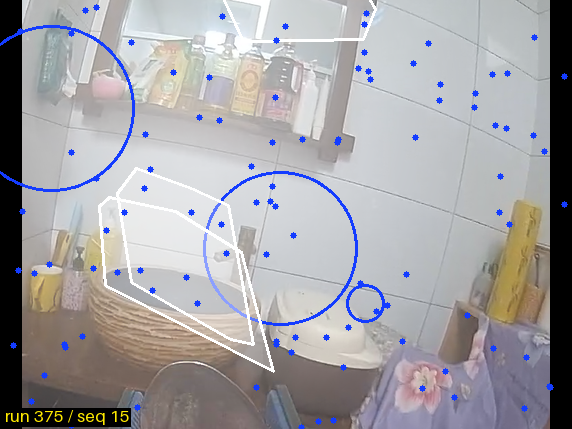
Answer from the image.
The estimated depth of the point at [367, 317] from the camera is 50.3 inches.
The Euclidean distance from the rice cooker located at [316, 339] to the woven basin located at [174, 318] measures 10.2 inches.
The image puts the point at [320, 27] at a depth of 46.7 inches.
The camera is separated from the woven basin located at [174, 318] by 28.7 inches.
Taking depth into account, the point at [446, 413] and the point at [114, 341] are 27.9 inches apart.
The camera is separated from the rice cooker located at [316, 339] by 28.7 inches.
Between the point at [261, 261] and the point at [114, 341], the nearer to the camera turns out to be the point at [114, 341].
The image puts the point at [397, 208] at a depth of 49.8 inches.
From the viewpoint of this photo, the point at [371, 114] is 48.3 inches away.
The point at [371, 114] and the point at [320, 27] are 11.7 inches apart.
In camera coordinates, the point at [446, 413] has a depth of 30.7 inches.
